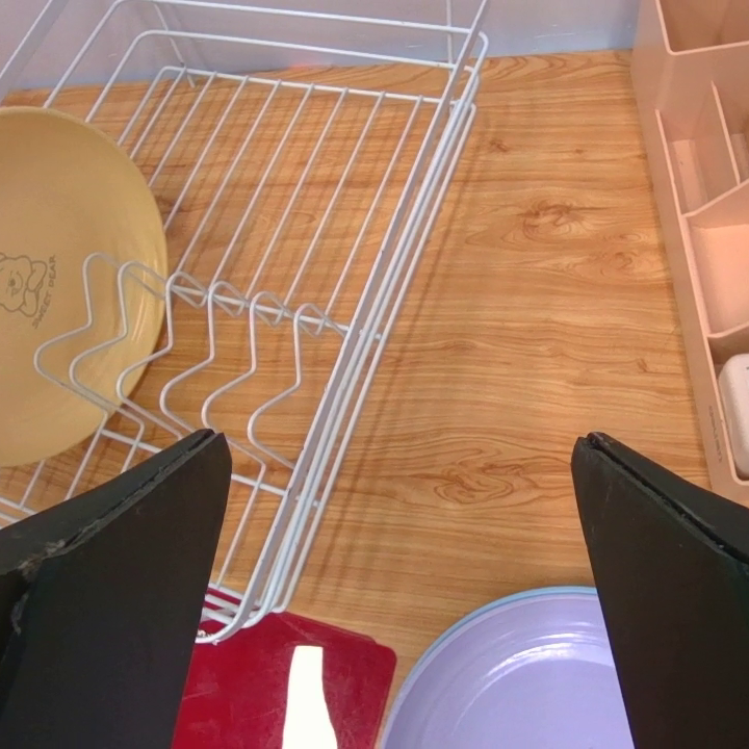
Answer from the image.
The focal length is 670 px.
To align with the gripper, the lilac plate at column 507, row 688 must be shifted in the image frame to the left.
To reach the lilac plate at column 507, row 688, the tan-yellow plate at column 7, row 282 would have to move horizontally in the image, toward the right.
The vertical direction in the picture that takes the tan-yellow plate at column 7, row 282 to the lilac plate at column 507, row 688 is down.
